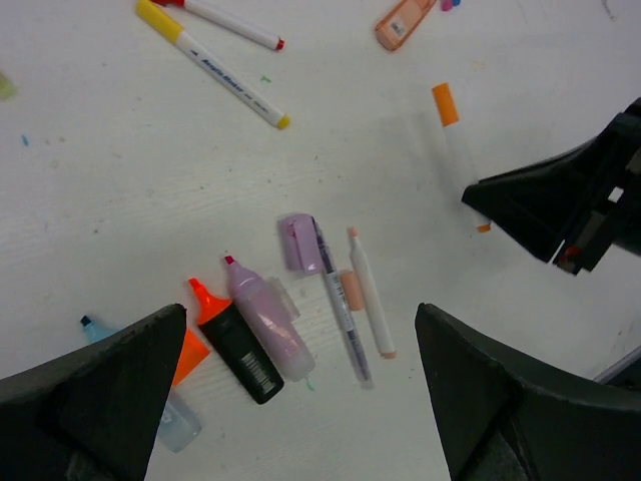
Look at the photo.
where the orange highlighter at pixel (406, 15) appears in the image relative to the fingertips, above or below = above
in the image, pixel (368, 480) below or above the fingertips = below
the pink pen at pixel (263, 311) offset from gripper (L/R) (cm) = 3.5 left
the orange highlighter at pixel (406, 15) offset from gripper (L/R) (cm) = 7.9 right
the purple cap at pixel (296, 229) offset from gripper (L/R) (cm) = 1.2 left
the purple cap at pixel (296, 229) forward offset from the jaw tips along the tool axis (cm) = 11.3
